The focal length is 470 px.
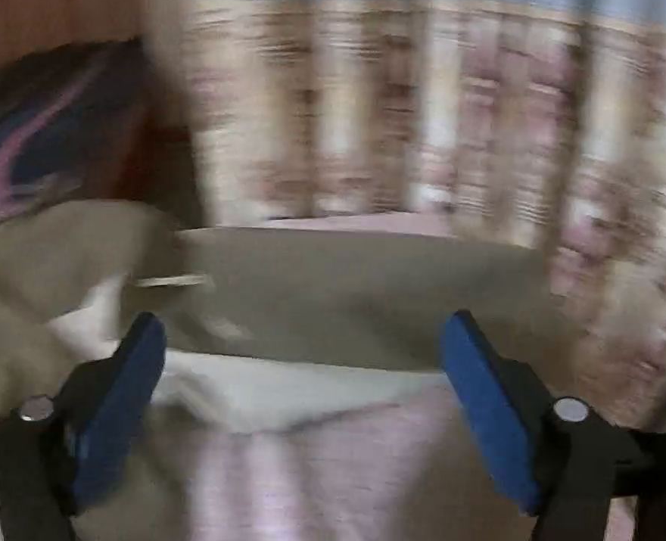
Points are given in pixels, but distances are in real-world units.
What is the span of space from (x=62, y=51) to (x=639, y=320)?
3225 mm

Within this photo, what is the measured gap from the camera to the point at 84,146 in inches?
47.51

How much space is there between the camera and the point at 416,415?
12.45 inches

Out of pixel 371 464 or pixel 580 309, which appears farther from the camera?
pixel 580 309

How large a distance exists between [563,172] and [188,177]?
6.446 ft

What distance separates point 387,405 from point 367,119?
0.289m

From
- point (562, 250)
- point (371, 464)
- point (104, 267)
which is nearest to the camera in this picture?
point (371, 464)

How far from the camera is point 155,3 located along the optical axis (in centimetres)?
205.1

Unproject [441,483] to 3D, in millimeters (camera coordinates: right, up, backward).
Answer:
(69, -137, -270)

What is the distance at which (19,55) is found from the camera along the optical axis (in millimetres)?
2472

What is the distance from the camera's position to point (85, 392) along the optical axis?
0.090 meters

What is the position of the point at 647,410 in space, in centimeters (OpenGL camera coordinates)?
(54.7, -26.9, -65.6)

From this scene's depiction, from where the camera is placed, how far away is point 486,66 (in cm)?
44.0

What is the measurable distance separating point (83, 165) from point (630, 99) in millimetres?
1291

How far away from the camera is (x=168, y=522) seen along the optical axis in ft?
0.768

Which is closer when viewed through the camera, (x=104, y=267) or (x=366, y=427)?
(x=366, y=427)

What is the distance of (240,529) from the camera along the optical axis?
24.3cm

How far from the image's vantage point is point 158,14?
2.092 meters

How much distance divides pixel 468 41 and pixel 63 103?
1.683m

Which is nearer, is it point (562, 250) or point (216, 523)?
point (216, 523)

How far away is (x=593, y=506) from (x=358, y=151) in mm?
453

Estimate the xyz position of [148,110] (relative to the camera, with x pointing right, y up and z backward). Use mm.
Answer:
(-901, 760, -2049)

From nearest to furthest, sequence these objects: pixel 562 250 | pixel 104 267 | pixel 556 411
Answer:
pixel 556 411 → pixel 104 267 → pixel 562 250
